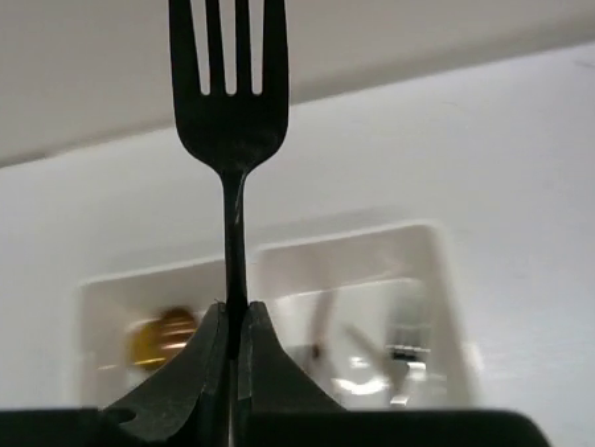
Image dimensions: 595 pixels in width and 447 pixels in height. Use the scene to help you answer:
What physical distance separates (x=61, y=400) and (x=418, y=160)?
393 millimetres

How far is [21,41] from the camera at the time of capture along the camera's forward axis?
0.422 metres

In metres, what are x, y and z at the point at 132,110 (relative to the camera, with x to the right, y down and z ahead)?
(-0.168, -0.115, 0.524)

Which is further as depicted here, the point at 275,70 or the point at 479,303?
the point at 479,303

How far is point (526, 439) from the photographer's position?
3.3 cm

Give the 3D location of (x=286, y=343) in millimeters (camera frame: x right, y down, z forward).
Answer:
(-10, 101, 439)

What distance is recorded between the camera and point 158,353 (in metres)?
0.421

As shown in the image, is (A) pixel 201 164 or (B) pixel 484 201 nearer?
(B) pixel 484 201

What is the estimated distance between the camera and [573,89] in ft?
1.680

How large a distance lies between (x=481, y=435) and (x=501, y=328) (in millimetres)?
431

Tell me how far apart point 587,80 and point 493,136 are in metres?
0.107

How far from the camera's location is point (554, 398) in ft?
1.324

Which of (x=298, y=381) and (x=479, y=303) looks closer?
(x=298, y=381)

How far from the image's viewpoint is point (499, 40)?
1.763 feet

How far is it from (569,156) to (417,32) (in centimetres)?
17.8

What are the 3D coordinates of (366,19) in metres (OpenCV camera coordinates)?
(0.060, -0.180, 0.474)

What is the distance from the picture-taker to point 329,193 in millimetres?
497

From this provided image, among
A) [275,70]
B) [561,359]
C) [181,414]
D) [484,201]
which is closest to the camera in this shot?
[181,414]

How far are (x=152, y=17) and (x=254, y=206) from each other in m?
0.187

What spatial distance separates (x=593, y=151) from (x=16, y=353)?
559 millimetres

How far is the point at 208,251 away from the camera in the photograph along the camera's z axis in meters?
0.486

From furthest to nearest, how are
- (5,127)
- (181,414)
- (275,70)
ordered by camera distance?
1. (5,127)
2. (275,70)
3. (181,414)

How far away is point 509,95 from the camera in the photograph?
0.517m
